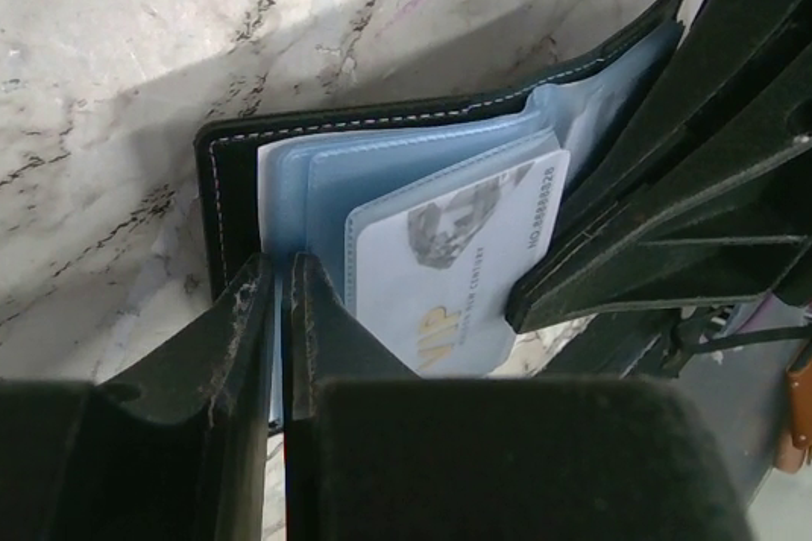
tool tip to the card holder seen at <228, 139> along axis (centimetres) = 1
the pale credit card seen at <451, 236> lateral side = right
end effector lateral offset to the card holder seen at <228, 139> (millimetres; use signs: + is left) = +11
